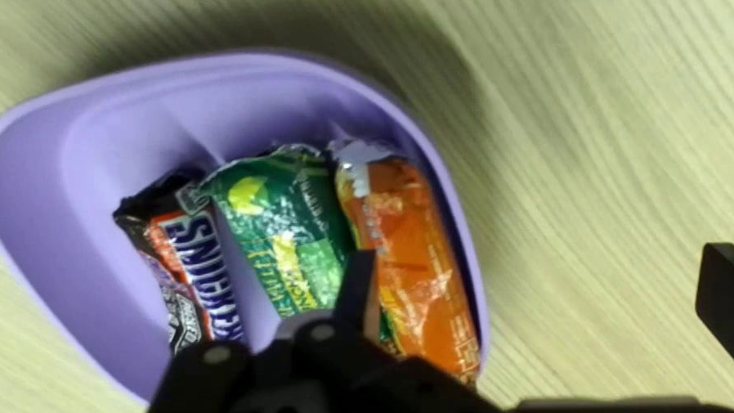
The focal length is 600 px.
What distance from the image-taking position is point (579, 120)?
0.206m

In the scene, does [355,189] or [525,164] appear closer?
[355,189]

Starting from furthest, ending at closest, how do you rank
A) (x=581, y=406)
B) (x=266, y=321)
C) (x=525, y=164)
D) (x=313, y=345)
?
1. (x=266, y=321)
2. (x=525, y=164)
3. (x=313, y=345)
4. (x=581, y=406)

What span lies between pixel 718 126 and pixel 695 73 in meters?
0.023

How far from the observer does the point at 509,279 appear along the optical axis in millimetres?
254

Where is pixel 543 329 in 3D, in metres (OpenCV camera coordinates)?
(0.081, 0.057, 0.269)

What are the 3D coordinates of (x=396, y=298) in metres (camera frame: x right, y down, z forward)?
(0.011, 0.032, 0.210)

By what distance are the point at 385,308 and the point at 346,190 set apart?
49 mm

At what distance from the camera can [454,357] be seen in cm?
22.7

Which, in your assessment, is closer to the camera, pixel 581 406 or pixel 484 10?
pixel 581 406

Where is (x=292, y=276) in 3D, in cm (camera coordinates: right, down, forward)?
(-2.8, 2.7, 23.2)

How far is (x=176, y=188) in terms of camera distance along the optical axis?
230 millimetres

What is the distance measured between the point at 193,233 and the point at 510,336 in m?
0.148

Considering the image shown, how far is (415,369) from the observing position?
0.095 m

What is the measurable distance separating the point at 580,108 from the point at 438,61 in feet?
0.173

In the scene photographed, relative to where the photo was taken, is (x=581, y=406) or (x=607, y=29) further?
(x=607, y=29)

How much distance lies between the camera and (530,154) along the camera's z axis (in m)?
0.217

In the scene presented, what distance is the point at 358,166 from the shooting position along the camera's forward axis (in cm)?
18.4

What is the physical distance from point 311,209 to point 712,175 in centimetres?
14.7

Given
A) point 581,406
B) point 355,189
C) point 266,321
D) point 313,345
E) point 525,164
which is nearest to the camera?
point 581,406

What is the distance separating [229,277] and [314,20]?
12.7cm

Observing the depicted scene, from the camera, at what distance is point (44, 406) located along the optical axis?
37.1cm

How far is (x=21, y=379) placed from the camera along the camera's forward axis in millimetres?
357
